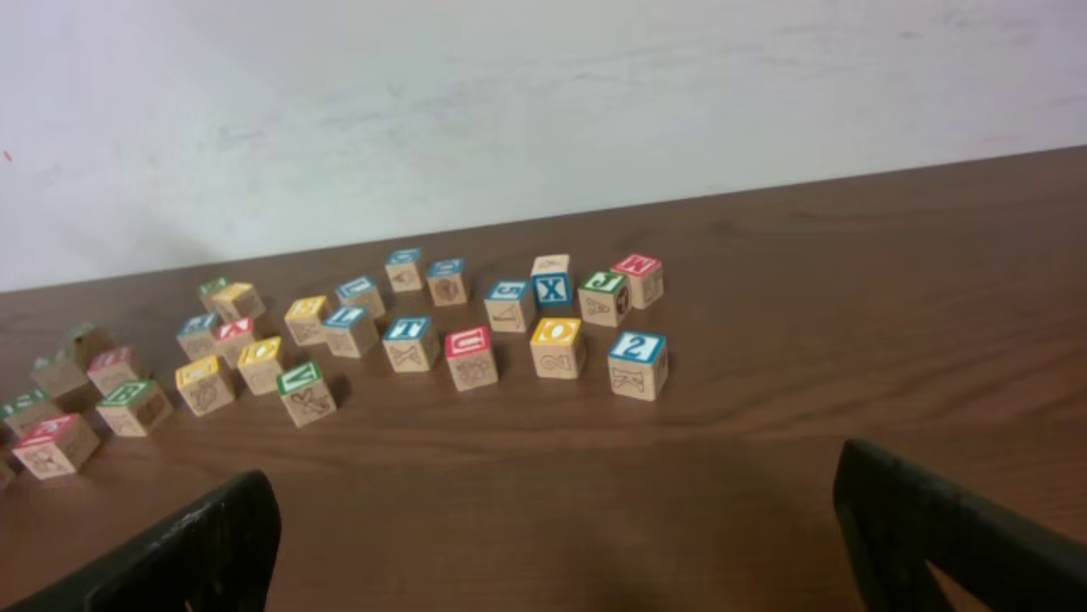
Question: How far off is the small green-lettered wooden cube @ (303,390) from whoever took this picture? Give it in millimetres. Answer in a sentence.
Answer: The distance between the lens and the small green-lettered wooden cube @ (303,390) is 377 millimetres.

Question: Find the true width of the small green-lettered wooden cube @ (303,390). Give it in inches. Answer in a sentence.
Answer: The small green-lettered wooden cube @ (303,390) measures 1.2 inches across.

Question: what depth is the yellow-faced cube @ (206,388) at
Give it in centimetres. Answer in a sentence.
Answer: The yellow-faced cube @ (206,388) lies at roughly 41.2 centimetres from the camera.

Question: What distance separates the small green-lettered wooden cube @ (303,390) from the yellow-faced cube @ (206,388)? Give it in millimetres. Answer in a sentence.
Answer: The distance from the small green-lettered wooden cube @ (303,390) to the yellow-faced cube @ (206,388) is 96 millimetres.

